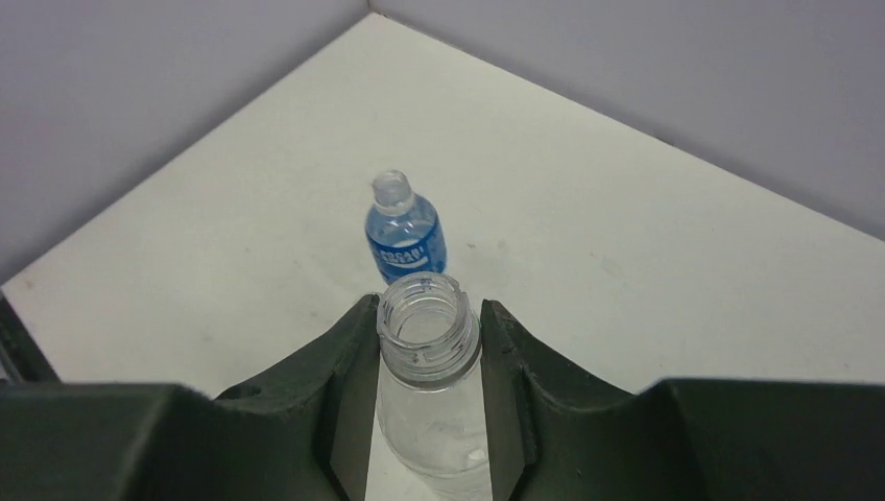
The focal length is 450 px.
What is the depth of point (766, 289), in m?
0.480
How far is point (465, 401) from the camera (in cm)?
14.3
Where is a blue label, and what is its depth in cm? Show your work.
Position in the image: (419, 256)
Edges: (375, 262), (444, 243)
Apparent size = sqrt((444 - 375)^2 + (262 - 243)^2) = 72 px
Actual size ≈ 5.9 cm
Depth = focal length * actual size / apparent size = 450 * 5.9 / 72 = 36.9 cm
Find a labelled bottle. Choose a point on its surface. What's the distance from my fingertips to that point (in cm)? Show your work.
Where the fingertips would meet: pixel (430, 305), depth ≈ 14.9 cm
Labelled bottle: pixel (404, 230), depth ≈ 35.2 cm
Ahead = object depth - fingertip depth = 35.2 - 14.9 = 20.3 cm
Right of the fingertips ≈ -2.4 cm
Down from the fingertips ≈ -3.4 cm
Distance = sqrt(ahead^2 + right^2 + down^2) = sqrt(20.3^2 + (-2.4)^2 + (-3.4)^2) = 20.7 cm
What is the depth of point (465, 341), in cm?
13.1
